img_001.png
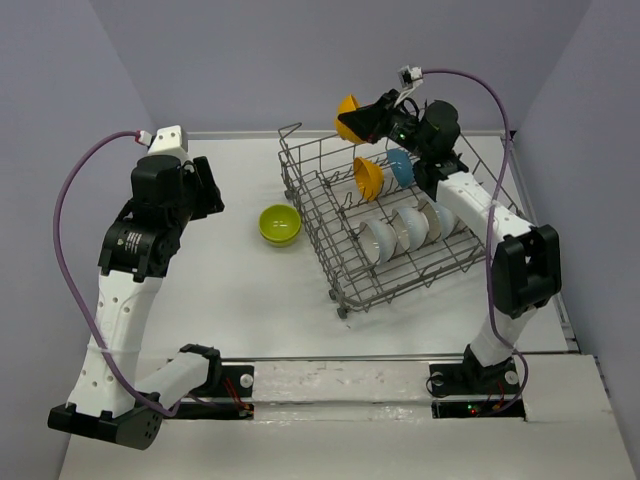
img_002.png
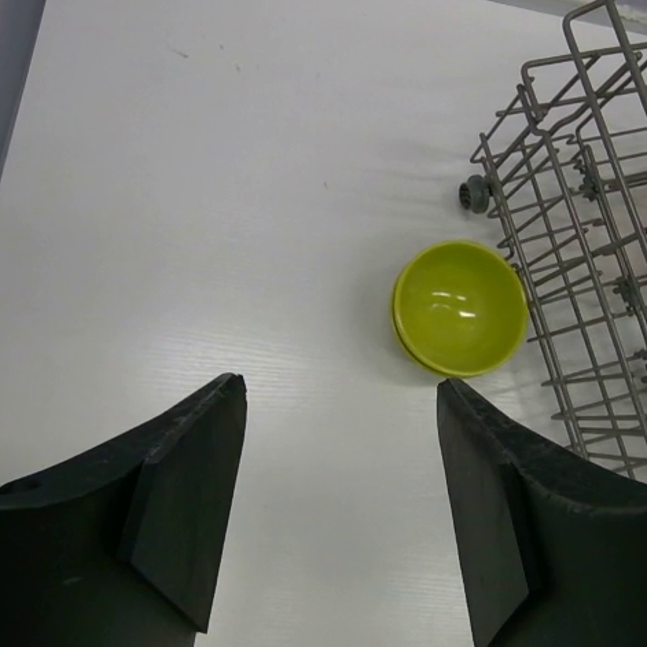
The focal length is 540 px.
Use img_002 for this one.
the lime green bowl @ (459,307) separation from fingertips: 33 cm.
